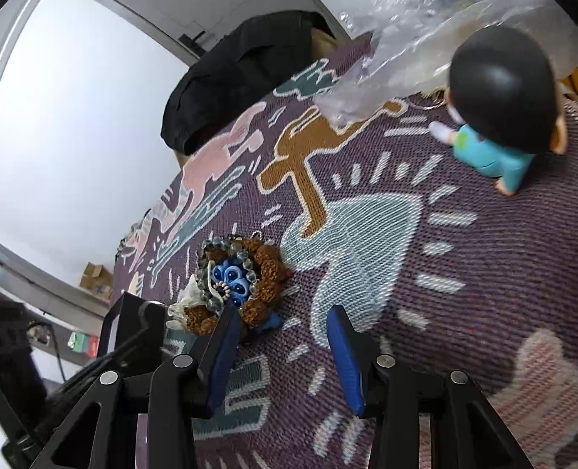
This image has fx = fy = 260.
Prompt: Tell me how far into the scene the spot at pixel (208, 32) sits, measured from the camera. Answer in a sentence.
Response: The spot at pixel (208, 32) is at a depth of 111.4 cm.

Prompt: What is the distance between the camera and the spot at pixel (106, 308)? Answer in a sentence.
Response: The spot at pixel (106, 308) lies at roughly 225.3 cm from the camera.

Prompt: In this photo, does the spot at pixel (339, 271) lie less than 11 cm from the point the shot was taken from?
Response: no

Prompt: Of the two, the spot at pixel (482, 373) and the spot at pixel (101, 172), which one is farther back? Answer in a sentence.
Response: Looking at the spot at pixel (482, 373) and the spot at pixel (101, 172), the one further back is the spot at pixel (101, 172).

Prompt: How far back from the lens is the spot at pixel (330, 319)? Answer in a sentence.
Response: Relative to the camera, the spot at pixel (330, 319) sits at a depth of 11.2 cm.

